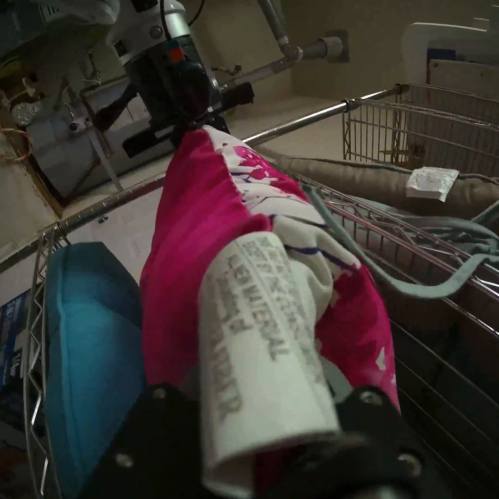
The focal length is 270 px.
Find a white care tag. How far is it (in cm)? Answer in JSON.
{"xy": [429, 182], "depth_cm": 31.7}
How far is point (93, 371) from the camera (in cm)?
19.1
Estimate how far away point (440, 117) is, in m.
0.47
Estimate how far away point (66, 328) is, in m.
0.22
